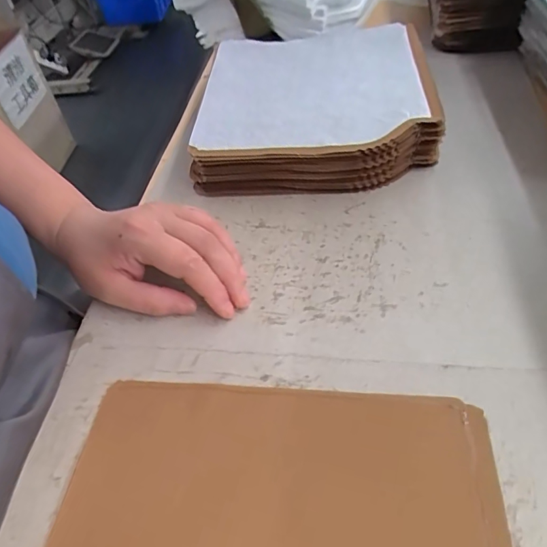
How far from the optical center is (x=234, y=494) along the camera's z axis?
241 mm

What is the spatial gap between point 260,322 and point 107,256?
0.373 feet

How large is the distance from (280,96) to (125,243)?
0.225 metres

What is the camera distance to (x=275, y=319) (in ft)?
1.060

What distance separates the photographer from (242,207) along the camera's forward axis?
40.6 centimetres

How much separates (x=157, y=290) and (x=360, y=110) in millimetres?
236

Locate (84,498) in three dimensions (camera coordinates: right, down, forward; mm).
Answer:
(-99, 118, 247)

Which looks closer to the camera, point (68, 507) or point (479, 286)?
point (68, 507)

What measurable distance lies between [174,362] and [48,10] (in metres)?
2.494

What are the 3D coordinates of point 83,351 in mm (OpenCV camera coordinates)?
(-128, 52, 315)

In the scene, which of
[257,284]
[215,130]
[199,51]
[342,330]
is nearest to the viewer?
[342,330]

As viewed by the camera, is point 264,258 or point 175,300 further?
point 264,258

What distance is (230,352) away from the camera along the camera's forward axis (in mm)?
303

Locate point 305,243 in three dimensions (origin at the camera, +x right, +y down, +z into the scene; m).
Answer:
(0.026, -0.023, 0.370)

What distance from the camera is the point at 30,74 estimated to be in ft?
5.317

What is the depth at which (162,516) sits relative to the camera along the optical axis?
0.781 feet

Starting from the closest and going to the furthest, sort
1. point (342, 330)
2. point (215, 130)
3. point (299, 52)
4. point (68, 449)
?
point (68, 449) → point (342, 330) → point (215, 130) → point (299, 52)

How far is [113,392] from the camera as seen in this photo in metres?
0.290

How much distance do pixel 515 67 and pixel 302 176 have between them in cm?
36.2

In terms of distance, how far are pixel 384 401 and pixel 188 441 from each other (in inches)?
4.49

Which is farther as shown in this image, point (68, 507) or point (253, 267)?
point (253, 267)

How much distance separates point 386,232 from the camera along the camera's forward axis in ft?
1.216

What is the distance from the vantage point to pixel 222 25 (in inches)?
23.67
